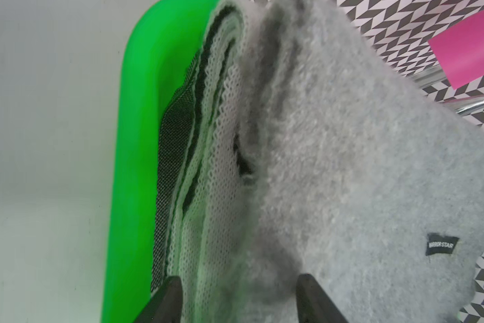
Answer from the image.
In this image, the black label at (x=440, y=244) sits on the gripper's right.
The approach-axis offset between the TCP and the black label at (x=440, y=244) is 84 millimetres.
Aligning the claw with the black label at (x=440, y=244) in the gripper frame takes 209 millimetres to the right and 88 millimetres down.
